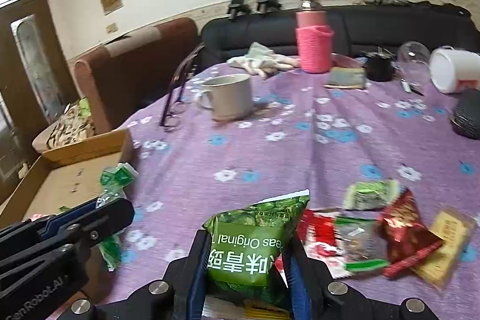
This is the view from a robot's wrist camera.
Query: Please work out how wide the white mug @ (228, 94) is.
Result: Probably around 3.6 inches.
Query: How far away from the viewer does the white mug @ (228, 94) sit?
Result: The camera is 15.8 inches from the white mug @ (228, 94).
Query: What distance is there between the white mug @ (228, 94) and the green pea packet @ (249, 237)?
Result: About 13.2 inches, straight-line.
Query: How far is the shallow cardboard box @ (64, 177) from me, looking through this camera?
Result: That's 15.1 inches.
